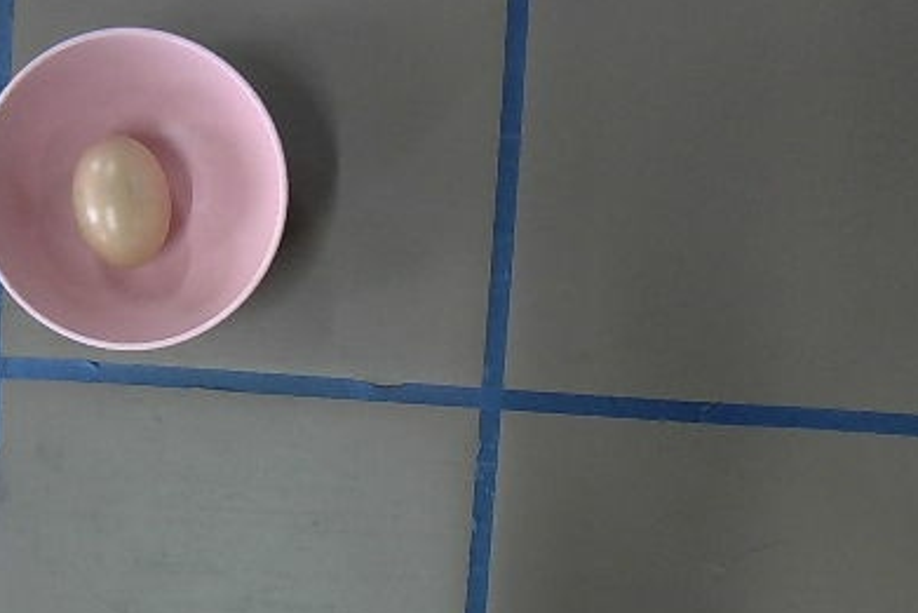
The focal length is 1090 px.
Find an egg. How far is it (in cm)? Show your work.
Location: (120, 189)
Endpoints: (122, 137), (122, 266)
Span in the image = 266 - 137 = 129 px
True span ≈ 5.9 cm
Distance = focal length × true span / span in the image = 1090 × 5.9 / 129 = 49.9 cm
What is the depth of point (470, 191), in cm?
50.7
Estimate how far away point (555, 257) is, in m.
0.51
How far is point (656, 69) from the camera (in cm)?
50.0
